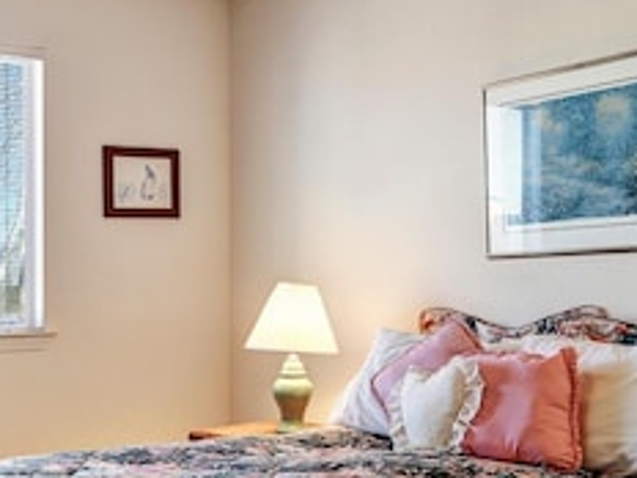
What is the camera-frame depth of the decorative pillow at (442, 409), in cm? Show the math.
Edge pixels: (453, 359), (453, 449)
True size across the view ≈ 27.1 cm
Size in the image = 449 − 359 = 90 px
Focal length ≈ 1020 px
Depth = focal length × true size ÷ size in the image = 1020 × 27.1 ÷ 90 = 307.1 cm
